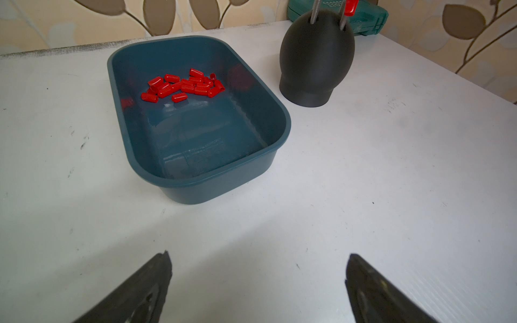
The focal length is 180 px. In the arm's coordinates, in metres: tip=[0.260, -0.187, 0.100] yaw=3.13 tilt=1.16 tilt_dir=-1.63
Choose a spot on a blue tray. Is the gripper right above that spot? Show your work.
Blue tray: at (200, 145)
Spot straight below the gripper: (246, 286)
Error right in the picture ~ -0.072 m
Error up in the picture ~ 0.152 m
Picture right, in the arm's axes = (cos(yaw), sin(yaw)) = (cos(3.13), sin(3.13)) = (-1.000, 0.012)
Picture up, in the arm's axes = (-sin(yaw), cos(yaw)) = (-0.012, -1.000)
Move = error right * picture right + error up * picture up = -0.072 * (-1.000, 0.012) + 0.152 * (-0.012, -1.000) = (0.070, -0.153) m
New position = tip + move = (0.260, -0.187) + (0.070, -0.153) = (0.330, -0.340) m
Length of the move = sqrt(0.070**2 + (-0.153)**2) = 0.168 m
Lined up (within 0.02 m)? 0.168 >= 0.02, so no
